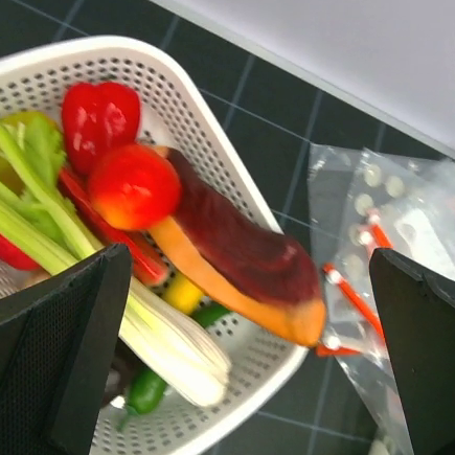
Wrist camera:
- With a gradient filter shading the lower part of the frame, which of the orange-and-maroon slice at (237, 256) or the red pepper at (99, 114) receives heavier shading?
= the orange-and-maroon slice
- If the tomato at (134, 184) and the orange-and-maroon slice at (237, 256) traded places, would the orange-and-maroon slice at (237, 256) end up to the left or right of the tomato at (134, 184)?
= left
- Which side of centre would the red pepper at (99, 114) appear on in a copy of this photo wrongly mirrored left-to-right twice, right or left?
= left
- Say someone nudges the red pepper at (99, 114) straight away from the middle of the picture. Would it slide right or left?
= left
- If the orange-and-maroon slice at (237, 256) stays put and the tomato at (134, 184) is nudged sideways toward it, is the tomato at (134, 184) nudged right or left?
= right
